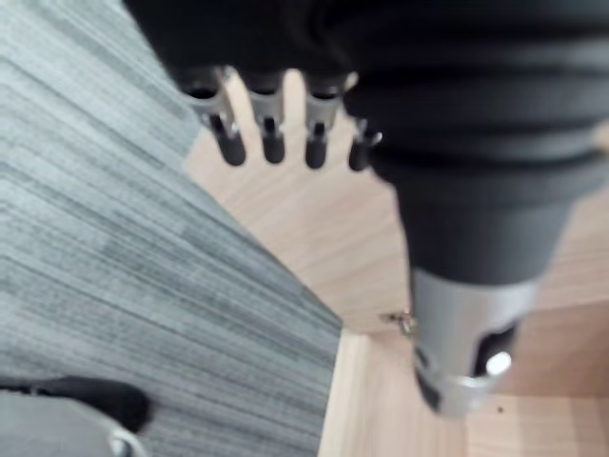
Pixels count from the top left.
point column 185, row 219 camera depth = 45.1 centimetres
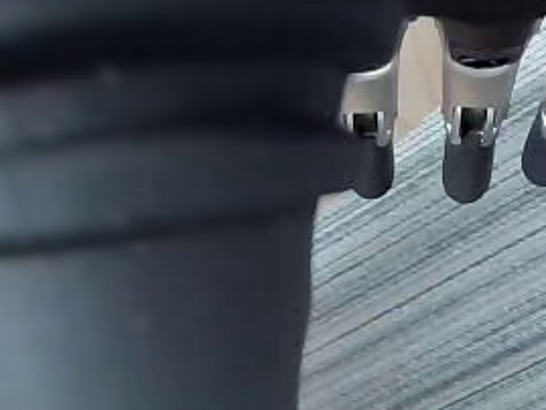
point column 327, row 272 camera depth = 65.0 centimetres
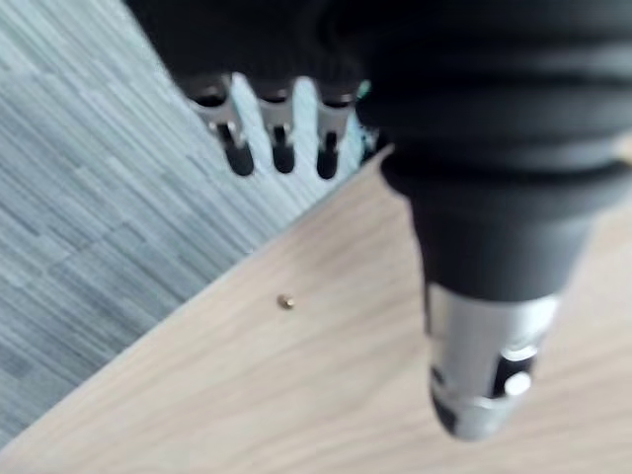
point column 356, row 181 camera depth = 10.0 centimetres
